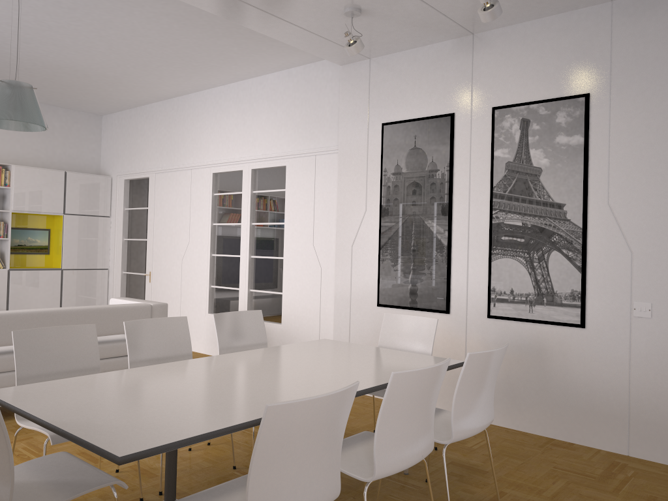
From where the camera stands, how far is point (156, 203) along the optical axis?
8.41 metres

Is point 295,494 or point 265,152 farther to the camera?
point 265,152

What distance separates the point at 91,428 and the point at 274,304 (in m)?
4.64

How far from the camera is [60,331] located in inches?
133

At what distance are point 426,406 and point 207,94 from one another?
241 inches

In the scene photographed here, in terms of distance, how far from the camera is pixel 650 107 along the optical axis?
13.5ft

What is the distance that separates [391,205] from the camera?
18.1 ft

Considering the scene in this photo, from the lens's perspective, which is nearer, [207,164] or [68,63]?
[68,63]

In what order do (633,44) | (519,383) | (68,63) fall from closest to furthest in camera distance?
(633,44)
(519,383)
(68,63)

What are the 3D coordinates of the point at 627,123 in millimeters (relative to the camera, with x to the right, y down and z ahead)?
(2136, -836, 4213)

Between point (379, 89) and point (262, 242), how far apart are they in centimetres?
239

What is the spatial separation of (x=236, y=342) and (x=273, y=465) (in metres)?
2.44

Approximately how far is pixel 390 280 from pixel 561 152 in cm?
191

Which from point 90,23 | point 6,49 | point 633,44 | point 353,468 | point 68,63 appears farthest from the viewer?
point 68,63

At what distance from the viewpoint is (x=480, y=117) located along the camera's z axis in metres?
4.97

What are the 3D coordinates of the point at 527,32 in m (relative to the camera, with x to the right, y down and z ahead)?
(1.58, -1.68, 4.72)

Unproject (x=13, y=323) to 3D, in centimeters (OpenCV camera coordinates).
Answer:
(-252, 67, 455)

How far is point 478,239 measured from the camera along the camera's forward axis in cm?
494

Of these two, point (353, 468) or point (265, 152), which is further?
point (265, 152)

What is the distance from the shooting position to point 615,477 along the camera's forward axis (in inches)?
147

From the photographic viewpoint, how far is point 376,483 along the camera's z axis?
11.6 ft

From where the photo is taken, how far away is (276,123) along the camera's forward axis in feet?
22.4

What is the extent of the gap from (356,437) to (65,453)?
1.35 m
